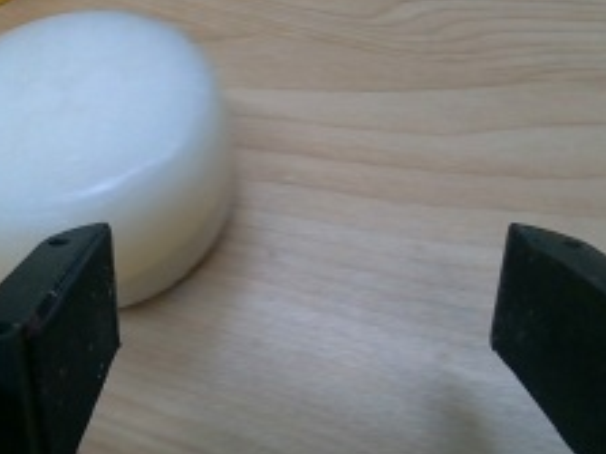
**Is the spot at (x=267, y=202) further back in the scene than the spot at (x=175, y=197)? Write 1 for yes and 0 for no.**
1

**How far does the spot at (x=134, y=406) sit from the spot at (x=303, y=186) in cm?**
It comes to 6.5 centimetres.

**Which is nearer in depth, the spot at (x=134, y=406) or the spot at (x=604, y=20)?**
The spot at (x=134, y=406) is nearer the lens.

**Need depth of the spot at (x=303, y=186) from the camera. Measure in cm.**
That's 14.8 centimetres.

**What's the distance from my viewpoint to the spot at (x=169, y=406) in cm?**
It's roughly 11.8 centimetres from the lens.

**Find the depth of the spot at (x=156, y=362). Measure in cm.**
Close to 12.3 centimetres.

